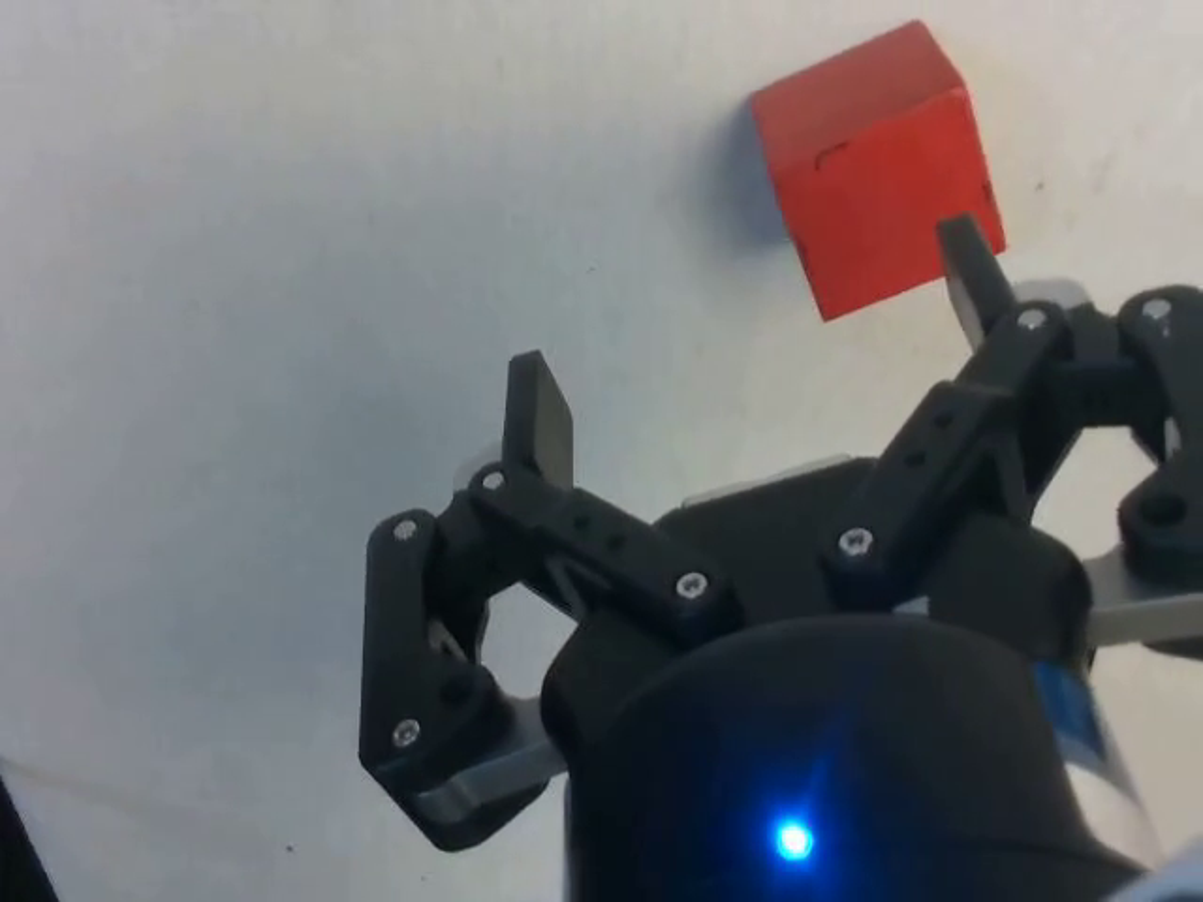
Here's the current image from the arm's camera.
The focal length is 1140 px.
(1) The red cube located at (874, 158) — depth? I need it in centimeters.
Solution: Looks like 28.1 centimeters.
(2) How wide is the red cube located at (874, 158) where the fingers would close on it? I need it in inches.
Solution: 1.9 inches, roughly.
